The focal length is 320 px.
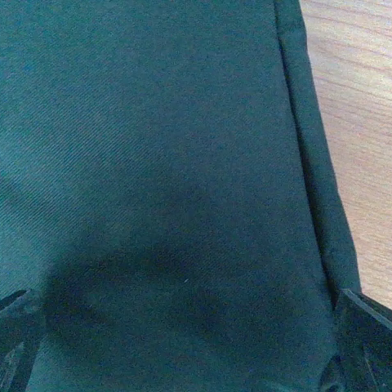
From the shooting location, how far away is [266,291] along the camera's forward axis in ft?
0.380

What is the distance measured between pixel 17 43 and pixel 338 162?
0.179 metres

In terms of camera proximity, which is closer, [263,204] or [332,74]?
[263,204]

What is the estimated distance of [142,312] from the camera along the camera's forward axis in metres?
0.104

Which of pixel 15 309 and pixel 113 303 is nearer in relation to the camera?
pixel 15 309

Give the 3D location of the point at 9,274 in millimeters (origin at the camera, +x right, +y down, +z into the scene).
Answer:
(-56, 24, 93)

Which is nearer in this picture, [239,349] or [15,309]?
[15,309]

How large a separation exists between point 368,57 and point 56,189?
211mm

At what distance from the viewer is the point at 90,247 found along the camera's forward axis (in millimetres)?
98

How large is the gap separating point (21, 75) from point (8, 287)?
70 mm

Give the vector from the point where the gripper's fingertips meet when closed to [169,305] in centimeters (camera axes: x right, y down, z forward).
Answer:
(-0.6, 0.3, 1.1)

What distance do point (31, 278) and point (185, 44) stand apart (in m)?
0.097

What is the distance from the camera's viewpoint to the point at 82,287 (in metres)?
0.098

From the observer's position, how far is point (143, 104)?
0.368ft

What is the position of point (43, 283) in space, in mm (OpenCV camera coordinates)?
(-46, 26, 95)

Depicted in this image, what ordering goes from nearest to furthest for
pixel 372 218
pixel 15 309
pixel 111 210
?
pixel 15 309
pixel 111 210
pixel 372 218

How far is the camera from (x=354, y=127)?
0.668 feet

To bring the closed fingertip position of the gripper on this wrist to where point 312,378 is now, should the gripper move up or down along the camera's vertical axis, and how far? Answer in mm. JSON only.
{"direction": "down", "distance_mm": 34}

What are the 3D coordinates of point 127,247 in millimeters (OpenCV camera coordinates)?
(-22, 17, 102)

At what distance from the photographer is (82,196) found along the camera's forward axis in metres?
0.098

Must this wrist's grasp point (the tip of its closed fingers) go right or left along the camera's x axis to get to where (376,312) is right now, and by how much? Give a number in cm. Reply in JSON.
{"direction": "right", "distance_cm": 4.7}

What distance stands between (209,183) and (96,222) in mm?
40

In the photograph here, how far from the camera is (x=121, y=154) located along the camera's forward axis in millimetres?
101

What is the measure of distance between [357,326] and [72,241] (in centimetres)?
8.3

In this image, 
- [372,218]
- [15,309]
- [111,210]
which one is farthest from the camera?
[372,218]

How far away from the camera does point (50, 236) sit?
95 mm

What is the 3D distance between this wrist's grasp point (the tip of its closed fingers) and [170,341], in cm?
1.9
